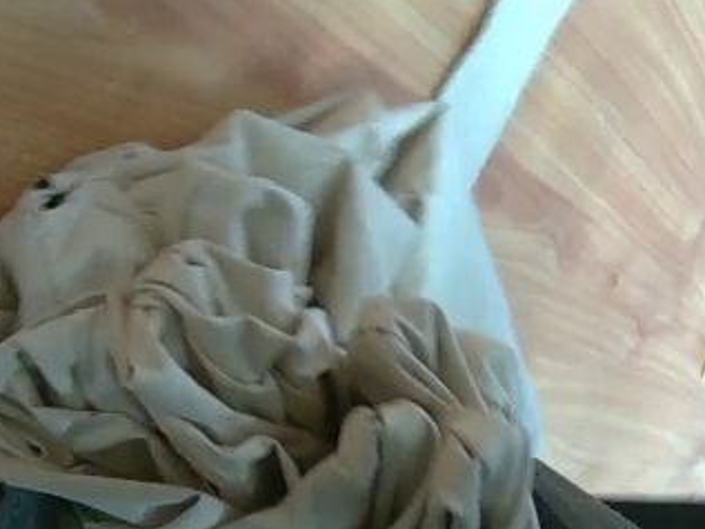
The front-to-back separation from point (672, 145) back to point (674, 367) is twelve centimetres.
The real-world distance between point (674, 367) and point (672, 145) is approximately sixteen centimetres.
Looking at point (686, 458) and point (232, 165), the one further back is point (686, 458).
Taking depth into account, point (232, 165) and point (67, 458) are five centimetres apart.
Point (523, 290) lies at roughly twenty-eight centimetres from the camera.
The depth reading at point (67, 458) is twelve centimetres.
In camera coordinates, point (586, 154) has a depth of twenty-eight centimetres.
